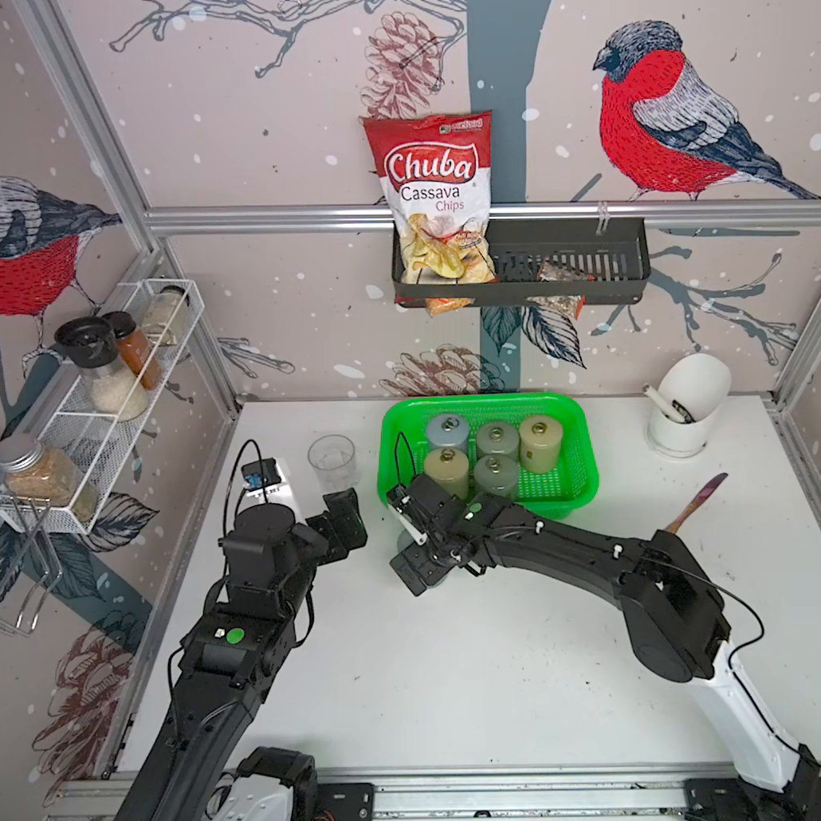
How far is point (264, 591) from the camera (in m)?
0.549
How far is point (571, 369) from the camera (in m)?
1.238
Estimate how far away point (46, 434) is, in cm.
70.3
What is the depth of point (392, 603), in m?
0.939
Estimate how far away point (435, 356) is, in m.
1.209
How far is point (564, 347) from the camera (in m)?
1.201
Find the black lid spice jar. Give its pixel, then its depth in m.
(91, 343), 0.689 m
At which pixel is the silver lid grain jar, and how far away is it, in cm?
(47, 477), 61.1 cm
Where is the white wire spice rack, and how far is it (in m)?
(59, 477), 0.623 m
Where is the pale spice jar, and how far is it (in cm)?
(162, 308), 87.5 cm
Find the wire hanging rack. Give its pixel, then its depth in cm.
(26, 500), 60.8 cm
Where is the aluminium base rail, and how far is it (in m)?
(527, 812), 0.757 m
